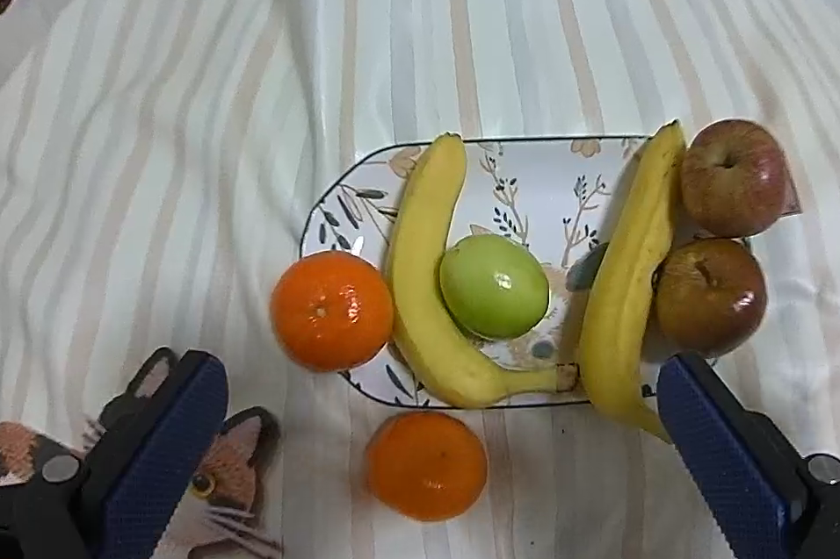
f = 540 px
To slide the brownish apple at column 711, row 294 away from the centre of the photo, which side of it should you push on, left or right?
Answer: Left
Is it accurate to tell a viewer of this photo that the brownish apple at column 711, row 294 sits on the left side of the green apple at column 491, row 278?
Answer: No
